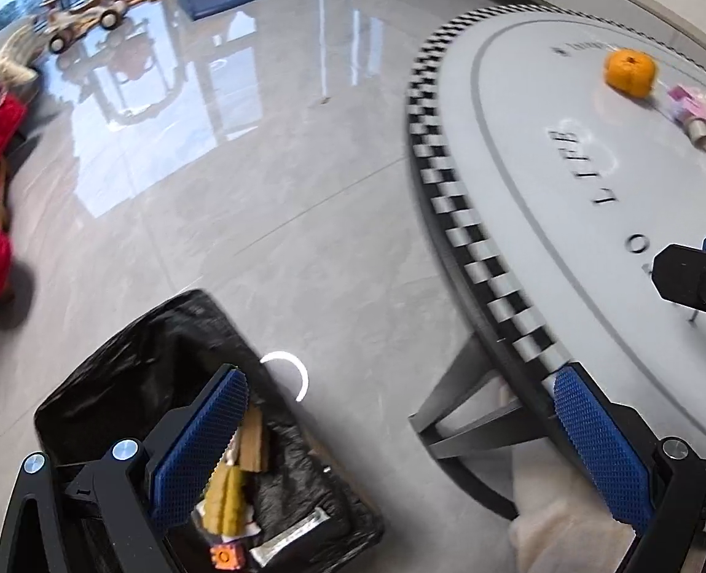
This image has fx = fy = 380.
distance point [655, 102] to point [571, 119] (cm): 17.5
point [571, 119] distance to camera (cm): 26.2
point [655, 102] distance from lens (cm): 29.4
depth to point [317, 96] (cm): 93.8
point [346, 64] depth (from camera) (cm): 102.9
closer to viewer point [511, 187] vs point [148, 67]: point [511, 187]
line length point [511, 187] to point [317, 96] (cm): 87.0
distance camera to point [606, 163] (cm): 23.5
